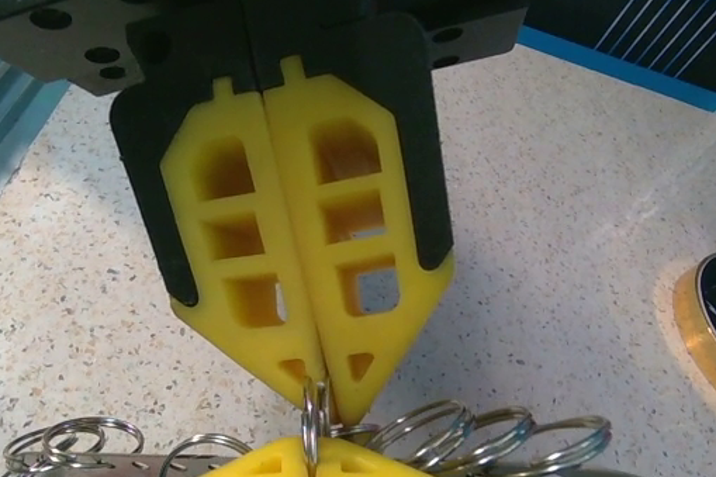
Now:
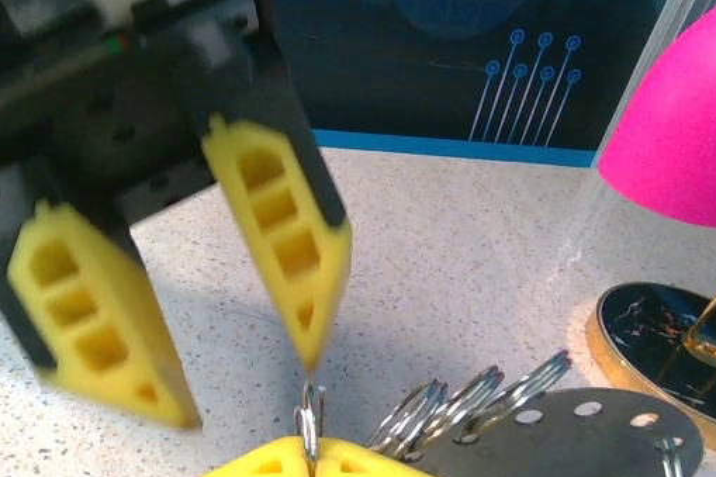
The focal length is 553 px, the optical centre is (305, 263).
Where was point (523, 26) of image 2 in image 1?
out of view
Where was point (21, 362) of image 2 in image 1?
[96, 173]
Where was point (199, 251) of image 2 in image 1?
hidden
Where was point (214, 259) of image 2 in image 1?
hidden
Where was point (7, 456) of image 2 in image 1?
[76, 268]
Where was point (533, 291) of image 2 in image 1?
[629, 234]
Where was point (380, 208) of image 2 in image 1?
[488, 102]
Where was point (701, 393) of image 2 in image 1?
out of view
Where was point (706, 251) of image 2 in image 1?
out of view
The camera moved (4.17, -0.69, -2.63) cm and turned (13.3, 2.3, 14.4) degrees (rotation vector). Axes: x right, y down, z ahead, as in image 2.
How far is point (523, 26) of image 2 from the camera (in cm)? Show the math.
In image 1: out of view, so can't triangulate
Estimated depth ≈ 64.8 cm
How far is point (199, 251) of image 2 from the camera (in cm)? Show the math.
In image 1: hidden, so can't triangulate
Estimated depth ≈ 44.3 cm
